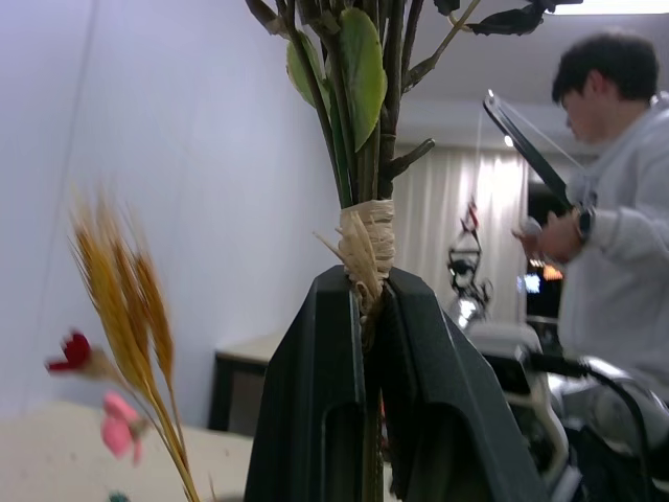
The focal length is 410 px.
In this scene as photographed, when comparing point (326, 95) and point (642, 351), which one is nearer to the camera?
point (326, 95)

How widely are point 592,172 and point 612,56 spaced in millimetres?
300

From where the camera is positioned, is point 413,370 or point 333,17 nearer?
point 413,370

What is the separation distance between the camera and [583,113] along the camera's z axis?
3.699 ft

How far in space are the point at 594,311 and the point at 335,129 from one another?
106.4 cm

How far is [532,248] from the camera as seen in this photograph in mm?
949

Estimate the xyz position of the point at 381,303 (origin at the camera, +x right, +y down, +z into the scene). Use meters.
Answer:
(0.009, 0.010, 0.082)

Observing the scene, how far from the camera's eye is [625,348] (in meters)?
0.914

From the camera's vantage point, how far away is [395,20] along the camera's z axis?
0.322ft

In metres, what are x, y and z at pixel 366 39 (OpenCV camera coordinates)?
(0.007, -0.048, 0.092)

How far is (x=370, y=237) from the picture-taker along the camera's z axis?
9.0 cm

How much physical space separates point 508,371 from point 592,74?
3.819 feet

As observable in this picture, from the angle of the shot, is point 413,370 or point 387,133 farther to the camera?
point 387,133

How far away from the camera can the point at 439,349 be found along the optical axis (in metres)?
0.066

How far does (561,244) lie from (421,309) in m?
0.957

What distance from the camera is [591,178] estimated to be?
3.397 ft

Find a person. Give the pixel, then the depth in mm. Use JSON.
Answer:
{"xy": [618, 208], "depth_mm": 934}

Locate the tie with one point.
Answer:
(365, 240)

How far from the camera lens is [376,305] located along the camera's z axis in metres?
0.082
